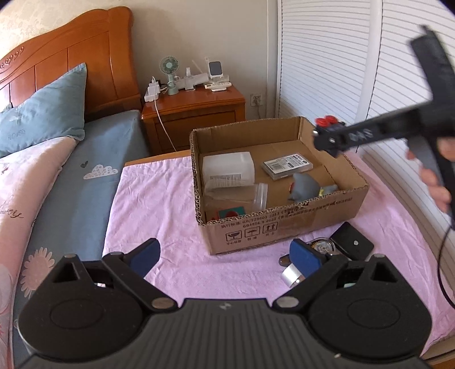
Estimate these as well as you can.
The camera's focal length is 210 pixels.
Seen from the camera, the wooden nightstand lies at a depth of 863 mm.
In this photo, of the white container at column 233, row 169 and the cardboard box, the one closer to the camera is the white container.
The photo places the pink sheet at column 153, row 201 at a depth of 370 mm.
